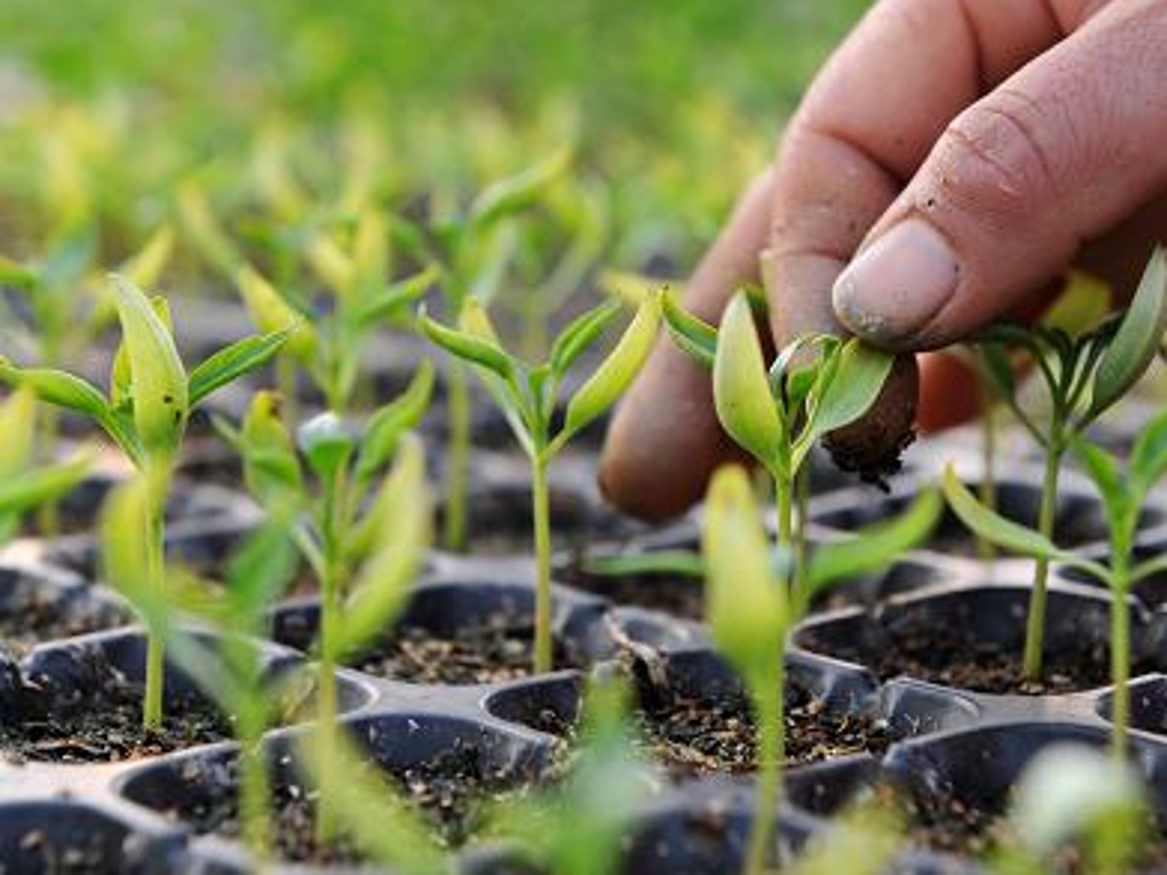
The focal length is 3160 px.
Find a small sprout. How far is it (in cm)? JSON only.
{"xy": [1078, 392], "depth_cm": 36.7}
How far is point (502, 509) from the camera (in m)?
0.497
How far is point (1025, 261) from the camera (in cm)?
36.1
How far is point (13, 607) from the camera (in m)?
0.422
